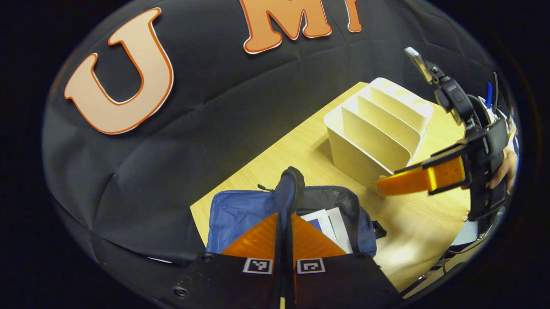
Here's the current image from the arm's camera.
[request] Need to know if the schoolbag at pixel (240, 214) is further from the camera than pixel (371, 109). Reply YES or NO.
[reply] NO
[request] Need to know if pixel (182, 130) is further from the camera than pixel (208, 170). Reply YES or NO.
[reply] NO
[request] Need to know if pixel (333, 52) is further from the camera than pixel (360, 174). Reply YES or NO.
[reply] YES
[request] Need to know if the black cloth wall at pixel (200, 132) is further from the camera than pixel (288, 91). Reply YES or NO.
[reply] NO
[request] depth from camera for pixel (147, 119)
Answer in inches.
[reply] About 11.1 inches.
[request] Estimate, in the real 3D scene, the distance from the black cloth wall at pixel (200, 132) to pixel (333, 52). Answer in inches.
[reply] Approximately 23.4 inches.
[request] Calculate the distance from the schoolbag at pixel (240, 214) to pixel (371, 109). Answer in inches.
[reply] It comes to 19.8 inches.
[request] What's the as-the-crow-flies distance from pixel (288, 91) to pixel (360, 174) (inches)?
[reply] The distance is about 14.4 inches.
